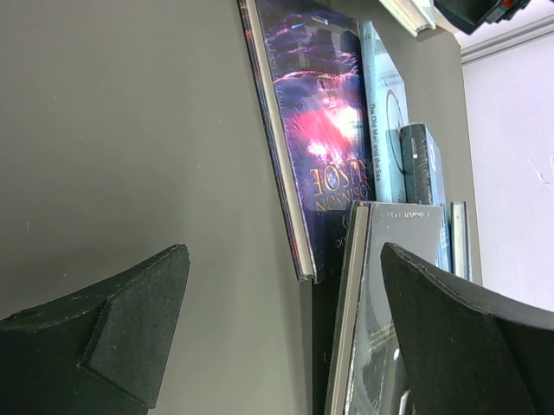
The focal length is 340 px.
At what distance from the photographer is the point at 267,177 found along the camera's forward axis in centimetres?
23.9

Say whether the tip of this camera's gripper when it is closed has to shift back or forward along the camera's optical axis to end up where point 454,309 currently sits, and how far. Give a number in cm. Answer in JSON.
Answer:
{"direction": "back", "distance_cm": 6.5}

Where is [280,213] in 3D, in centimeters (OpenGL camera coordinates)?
(0.0, -0.4, -24.6)

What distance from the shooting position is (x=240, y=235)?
0.21 meters

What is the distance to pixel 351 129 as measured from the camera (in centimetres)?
29.8

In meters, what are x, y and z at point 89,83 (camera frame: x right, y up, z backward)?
(-0.089, 0.058, -0.156)

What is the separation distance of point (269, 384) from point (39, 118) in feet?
0.64

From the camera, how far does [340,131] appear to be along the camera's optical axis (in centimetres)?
28.5

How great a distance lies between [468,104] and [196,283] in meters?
0.87

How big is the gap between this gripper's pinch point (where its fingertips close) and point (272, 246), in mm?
86

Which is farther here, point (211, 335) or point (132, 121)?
point (211, 335)

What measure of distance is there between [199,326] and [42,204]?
0.321ft

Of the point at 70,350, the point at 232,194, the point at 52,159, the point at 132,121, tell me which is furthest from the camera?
the point at 232,194

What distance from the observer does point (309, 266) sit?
24.5 cm

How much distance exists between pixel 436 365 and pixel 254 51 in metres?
0.22

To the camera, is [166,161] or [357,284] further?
[357,284]

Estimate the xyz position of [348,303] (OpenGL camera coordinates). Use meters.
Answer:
(0.044, -0.062, -0.220)

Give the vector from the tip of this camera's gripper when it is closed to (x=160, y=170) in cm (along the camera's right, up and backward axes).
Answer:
(-6.5, 3.9, -2.9)

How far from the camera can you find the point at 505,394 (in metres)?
0.07

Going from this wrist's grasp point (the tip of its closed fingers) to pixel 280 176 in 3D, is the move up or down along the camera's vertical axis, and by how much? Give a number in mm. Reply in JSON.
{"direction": "up", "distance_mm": 42}

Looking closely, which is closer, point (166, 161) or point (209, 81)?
point (166, 161)

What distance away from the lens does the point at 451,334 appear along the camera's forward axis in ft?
0.28

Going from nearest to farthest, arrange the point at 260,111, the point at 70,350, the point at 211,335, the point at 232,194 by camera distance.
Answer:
the point at 70,350
the point at 211,335
the point at 232,194
the point at 260,111

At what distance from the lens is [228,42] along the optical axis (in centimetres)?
22.5

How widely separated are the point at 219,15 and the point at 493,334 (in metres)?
0.23

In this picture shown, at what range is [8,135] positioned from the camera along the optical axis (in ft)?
0.43

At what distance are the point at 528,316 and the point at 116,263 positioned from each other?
15.5 centimetres
